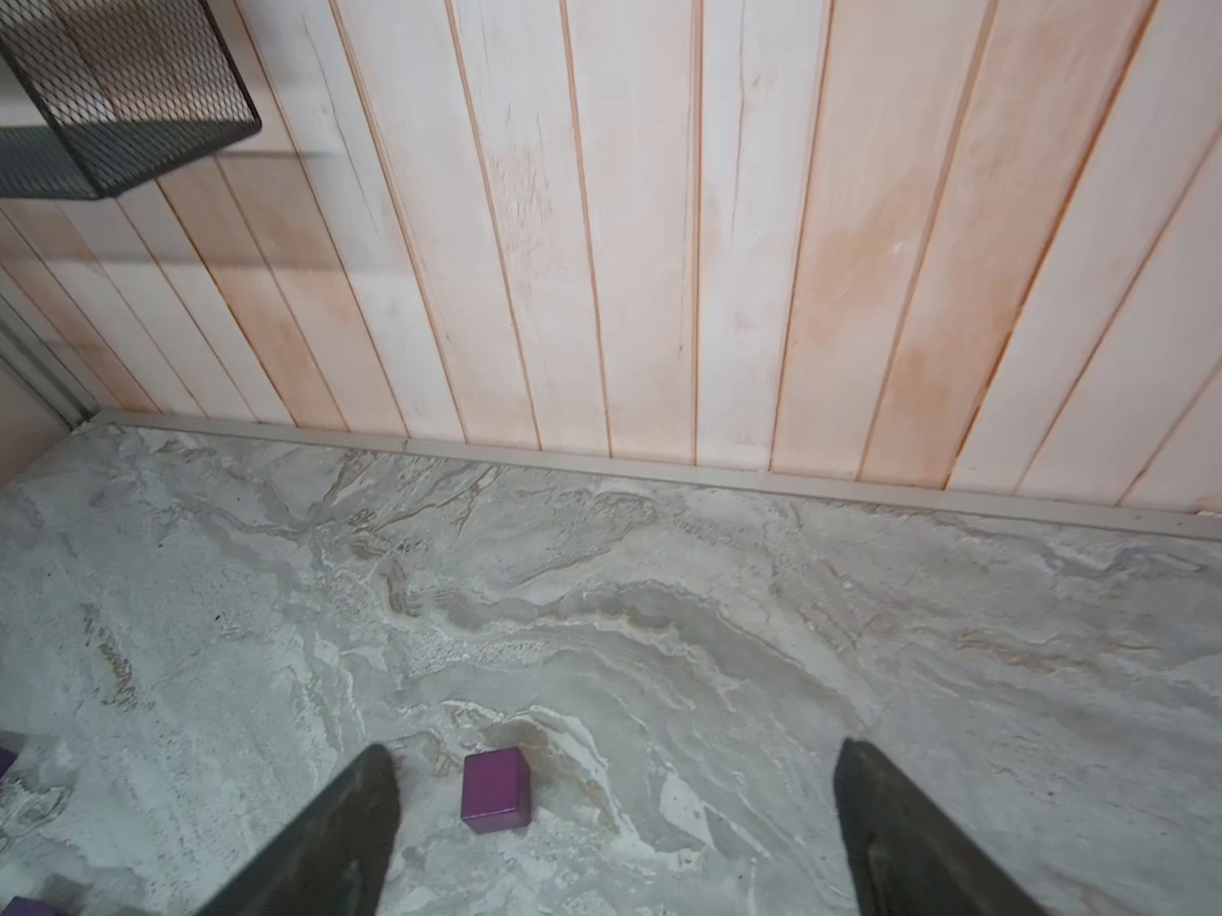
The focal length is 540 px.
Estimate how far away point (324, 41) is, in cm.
33.6
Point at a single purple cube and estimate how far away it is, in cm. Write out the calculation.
Pixel: (496, 787)
Endpoints: (461, 791), (531, 787)
Span in the image = sqrt((531 - 461)^2 + (791 - 787)^2) = 70 px
Physical span ≈ 3.6 cm
Depth = focal length * physical span / span in the image = 540 * 3.6 / 70 = 27.8 cm
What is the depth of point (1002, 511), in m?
0.396
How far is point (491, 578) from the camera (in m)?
0.401
